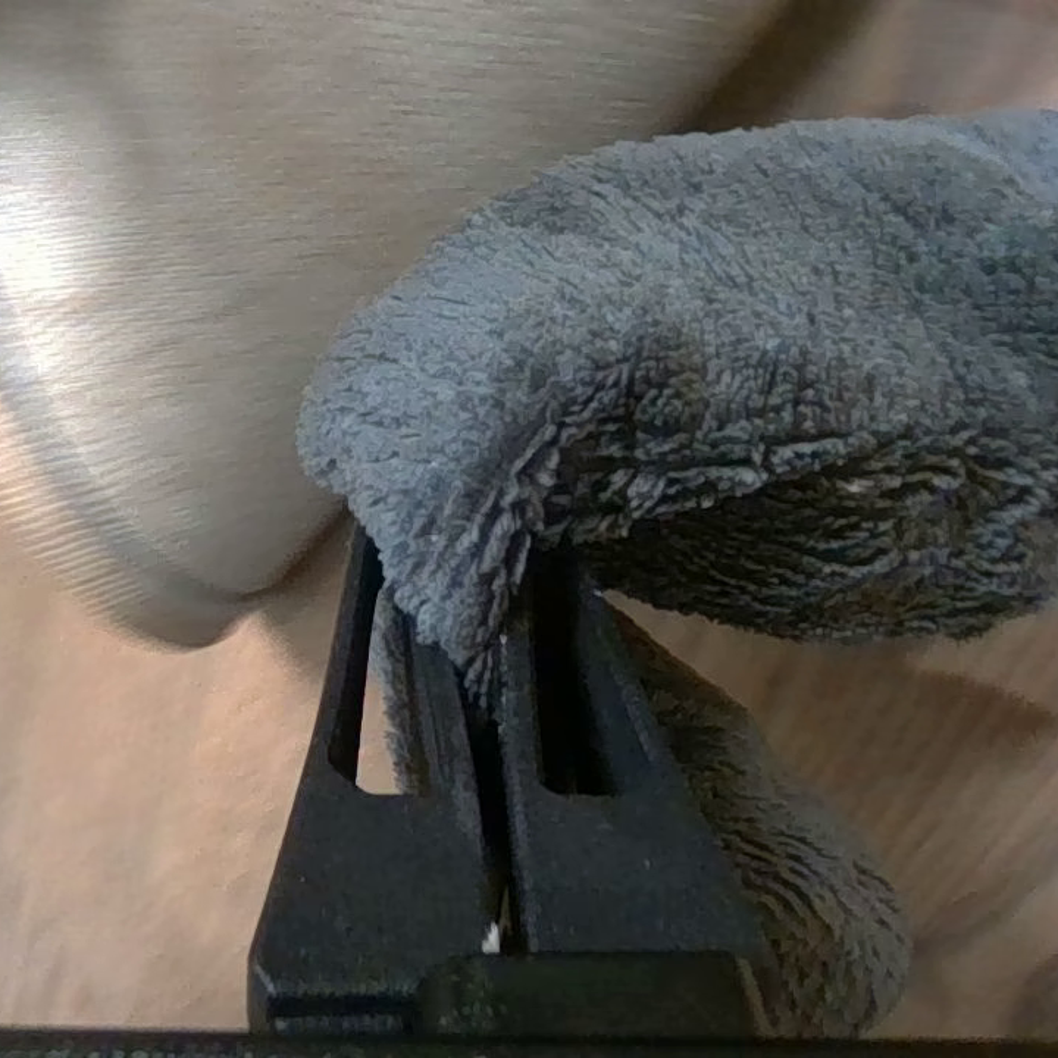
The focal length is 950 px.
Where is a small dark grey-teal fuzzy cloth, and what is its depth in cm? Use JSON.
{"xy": [779, 362], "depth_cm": 11.2}
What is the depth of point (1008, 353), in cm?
12.5
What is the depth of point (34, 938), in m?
0.548
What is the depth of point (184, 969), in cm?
44.2
